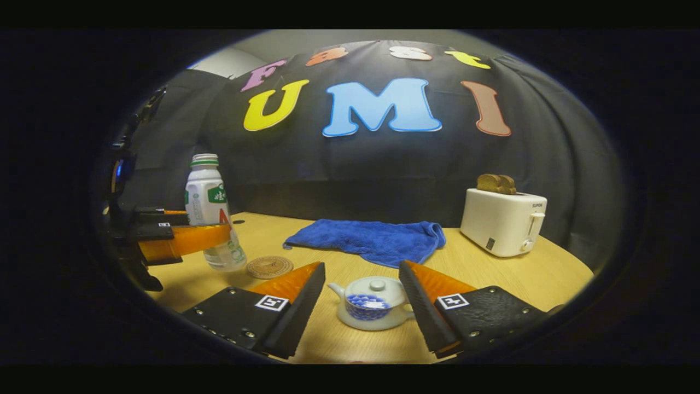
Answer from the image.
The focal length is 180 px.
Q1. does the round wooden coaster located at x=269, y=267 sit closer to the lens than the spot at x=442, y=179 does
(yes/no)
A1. yes

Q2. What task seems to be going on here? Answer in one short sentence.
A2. Grippers seem to be handling objects on a table, with one at the bottle and another reaching toward the teapot.

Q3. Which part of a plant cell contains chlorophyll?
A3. The chloroplasts

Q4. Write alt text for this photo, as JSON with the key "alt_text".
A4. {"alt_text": "Fisheye view of robot grippers over a wooden table with a teapot, a bottle, a blue cloth and a white toaster, in front of a black backdrop with colorful letters."}

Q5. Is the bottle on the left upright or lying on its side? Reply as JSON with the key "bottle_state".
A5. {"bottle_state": "upright"}

